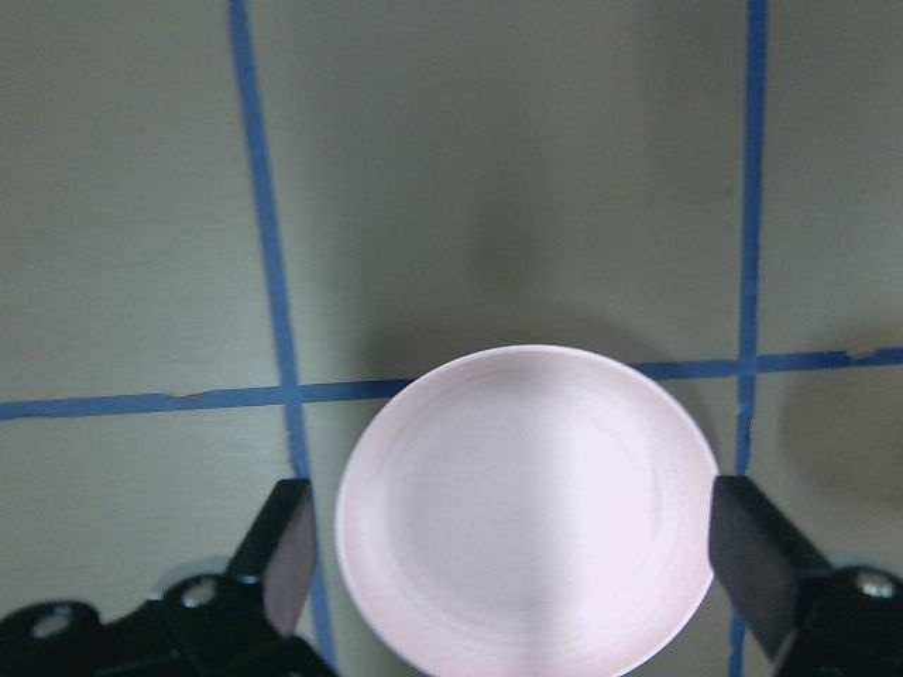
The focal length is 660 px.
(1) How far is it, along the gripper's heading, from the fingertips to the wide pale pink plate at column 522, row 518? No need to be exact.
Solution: 19cm.
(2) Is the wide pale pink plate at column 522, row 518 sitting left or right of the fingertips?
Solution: Right.
